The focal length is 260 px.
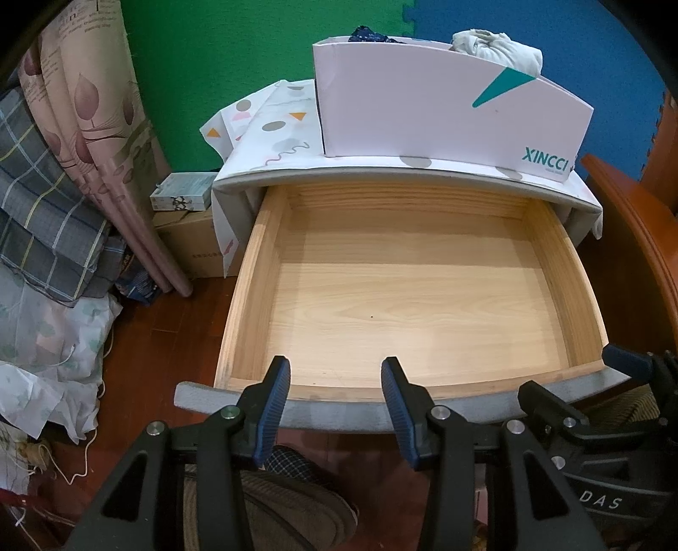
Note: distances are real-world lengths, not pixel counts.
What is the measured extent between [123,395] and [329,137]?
2.934 feet

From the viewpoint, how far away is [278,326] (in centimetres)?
30.2

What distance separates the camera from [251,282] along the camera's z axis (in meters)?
0.255

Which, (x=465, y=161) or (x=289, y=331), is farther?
(x=289, y=331)

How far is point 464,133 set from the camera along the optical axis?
192 mm

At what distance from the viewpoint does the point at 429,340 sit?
11.11 inches

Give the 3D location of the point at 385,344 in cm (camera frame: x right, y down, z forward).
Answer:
(5.8, 6.0, 28.4)

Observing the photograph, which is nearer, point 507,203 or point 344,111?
point 344,111

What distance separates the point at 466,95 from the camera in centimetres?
15.7

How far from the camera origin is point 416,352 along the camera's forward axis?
0.276 metres

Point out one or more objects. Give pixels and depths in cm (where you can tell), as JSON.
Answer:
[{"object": "white XINCCI box", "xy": [445, 114], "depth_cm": 17.9}, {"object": "dark blue patterned cloth", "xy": [368, 34]}, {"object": "curtain", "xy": [106, 141]}, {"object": "wooden drawer", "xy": [406, 296], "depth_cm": 31.3}, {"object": "pale grey bundled garment", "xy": [495, 51]}]

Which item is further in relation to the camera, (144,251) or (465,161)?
(144,251)

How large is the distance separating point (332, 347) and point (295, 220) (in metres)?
0.210

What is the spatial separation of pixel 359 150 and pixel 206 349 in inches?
25.10

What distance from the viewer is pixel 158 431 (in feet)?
0.197

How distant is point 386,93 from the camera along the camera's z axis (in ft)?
0.559

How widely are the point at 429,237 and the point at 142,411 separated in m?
0.849

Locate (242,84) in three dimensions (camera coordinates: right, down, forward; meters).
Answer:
(-0.225, -0.506, 0.457)
